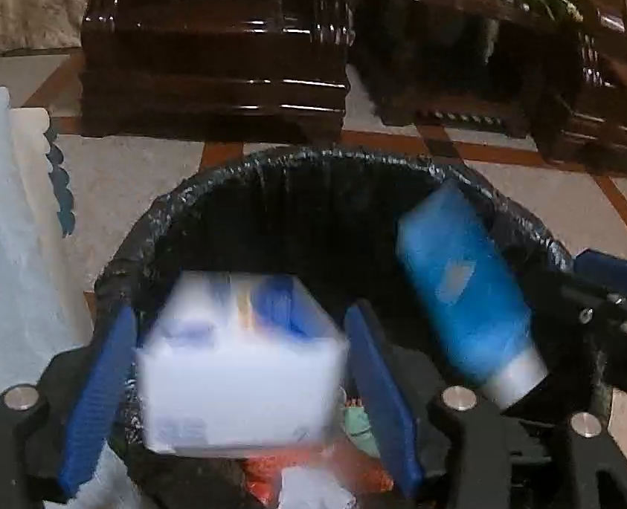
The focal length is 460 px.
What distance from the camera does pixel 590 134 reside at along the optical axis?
1432mm

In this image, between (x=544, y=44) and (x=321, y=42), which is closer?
(x=321, y=42)

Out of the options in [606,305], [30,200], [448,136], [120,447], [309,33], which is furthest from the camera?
[448,136]

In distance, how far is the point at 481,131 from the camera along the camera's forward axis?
5.291 feet

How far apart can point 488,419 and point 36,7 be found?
2317 mm

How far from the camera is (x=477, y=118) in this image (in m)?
1.648

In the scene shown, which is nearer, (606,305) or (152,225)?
(606,305)

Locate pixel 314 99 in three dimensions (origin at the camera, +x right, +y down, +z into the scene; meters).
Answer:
(0.009, -0.434, 1.242)

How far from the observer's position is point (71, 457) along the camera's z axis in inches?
2.52

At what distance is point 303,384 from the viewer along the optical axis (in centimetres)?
10.9

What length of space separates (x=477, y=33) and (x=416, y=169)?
6.150 feet

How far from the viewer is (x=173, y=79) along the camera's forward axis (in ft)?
3.792

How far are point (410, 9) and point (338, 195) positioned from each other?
1.174 m

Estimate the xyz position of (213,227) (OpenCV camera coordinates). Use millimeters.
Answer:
(-73, -20, 329)

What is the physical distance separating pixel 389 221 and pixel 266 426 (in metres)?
0.303

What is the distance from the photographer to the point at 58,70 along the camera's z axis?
1.596 m

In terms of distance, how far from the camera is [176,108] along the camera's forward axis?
1.209 metres

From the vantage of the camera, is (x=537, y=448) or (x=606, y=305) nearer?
(x=537, y=448)

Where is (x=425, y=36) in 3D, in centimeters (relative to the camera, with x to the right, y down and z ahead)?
(38.3, -68.8, 133.2)

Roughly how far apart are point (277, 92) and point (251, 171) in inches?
37.65

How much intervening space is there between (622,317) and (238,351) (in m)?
0.121

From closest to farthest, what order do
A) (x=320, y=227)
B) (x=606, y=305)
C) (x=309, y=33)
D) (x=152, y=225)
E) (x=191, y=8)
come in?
1. (x=606, y=305)
2. (x=152, y=225)
3. (x=320, y=227)
4. (x=309, y=33)
5. (x=191, y=8)

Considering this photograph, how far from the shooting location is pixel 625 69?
1.294 meters
